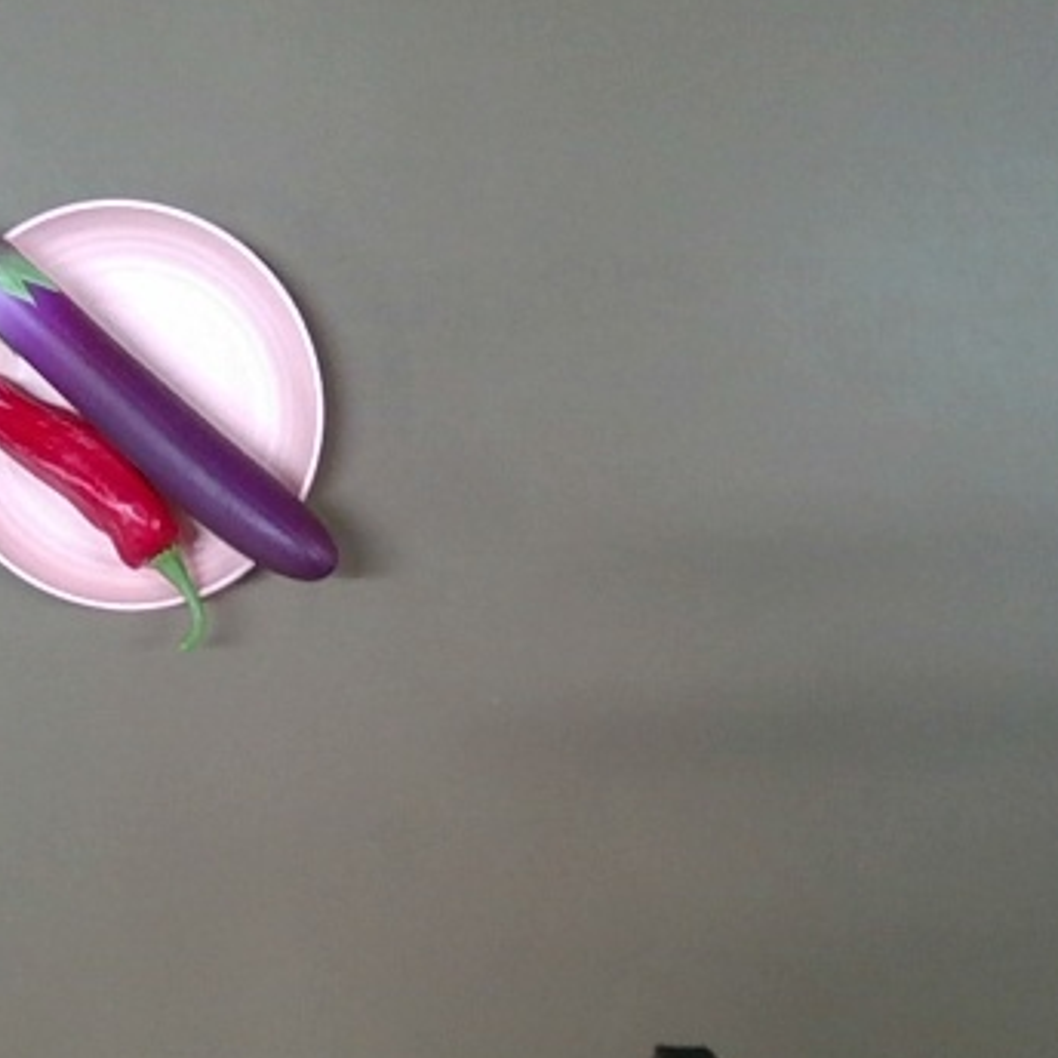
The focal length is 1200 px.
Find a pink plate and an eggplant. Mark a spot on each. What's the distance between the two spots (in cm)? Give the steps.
Pink plate: pixel (229, 299), depth ≈ 59.4 cm
Eggplant: pixel (136, 398), depth ≈ 55.6 cm
Difference in the image plane ≈ 6.9 cm
Depth difference = 59.4 - 55.6 = 3.8 cm
Distance = √(difference in the image plane² + depth difference²) = √(6.9² + 3.8²) = 7.9 cm
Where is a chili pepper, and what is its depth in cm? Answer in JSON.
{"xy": [66, 465], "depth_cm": 57.9}
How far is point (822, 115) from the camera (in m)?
0.575
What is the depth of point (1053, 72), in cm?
56.8
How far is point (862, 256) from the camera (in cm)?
58.8
